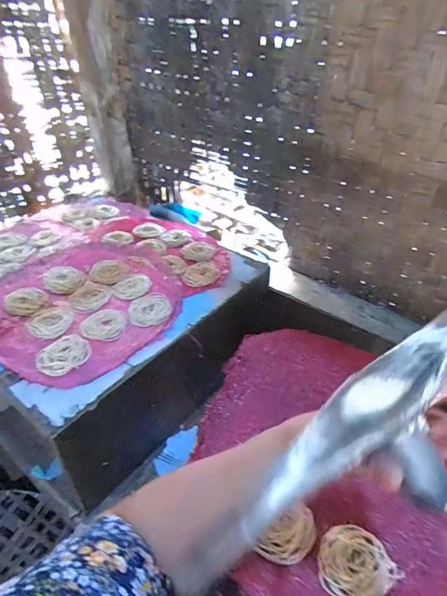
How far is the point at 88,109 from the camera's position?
117.2cm

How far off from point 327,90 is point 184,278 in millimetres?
479

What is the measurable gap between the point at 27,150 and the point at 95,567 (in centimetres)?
113.1

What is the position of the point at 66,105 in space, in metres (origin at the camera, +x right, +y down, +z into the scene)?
(-0.477, -0.586, 1.132)

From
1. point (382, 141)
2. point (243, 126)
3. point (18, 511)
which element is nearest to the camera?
point (382, 141)

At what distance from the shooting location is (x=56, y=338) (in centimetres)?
60.2

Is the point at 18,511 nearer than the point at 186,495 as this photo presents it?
No

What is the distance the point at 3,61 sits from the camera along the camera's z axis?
963 millimetres

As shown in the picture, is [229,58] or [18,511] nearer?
[229,58]

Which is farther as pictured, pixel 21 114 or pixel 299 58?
pixel 21 114

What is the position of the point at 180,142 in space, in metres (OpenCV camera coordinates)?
(-0.131, -0.473, 1.132)

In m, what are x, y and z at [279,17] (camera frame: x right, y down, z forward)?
(0.111, -0.558, 0.740)

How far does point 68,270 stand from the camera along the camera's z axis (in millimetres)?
744

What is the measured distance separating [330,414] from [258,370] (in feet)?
1.187

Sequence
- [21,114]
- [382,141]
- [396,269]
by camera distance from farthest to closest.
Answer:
[21,114] > [396,269] > [382,141]

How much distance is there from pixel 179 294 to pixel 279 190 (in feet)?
1.438

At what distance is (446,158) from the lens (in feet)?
2.215

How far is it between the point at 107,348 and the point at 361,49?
696mm

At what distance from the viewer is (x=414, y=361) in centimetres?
25.0

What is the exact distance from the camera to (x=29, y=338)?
583 mm

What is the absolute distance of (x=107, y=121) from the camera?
1.146 metres

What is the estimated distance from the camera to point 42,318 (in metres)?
0.630

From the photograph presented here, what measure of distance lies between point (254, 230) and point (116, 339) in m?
0.716
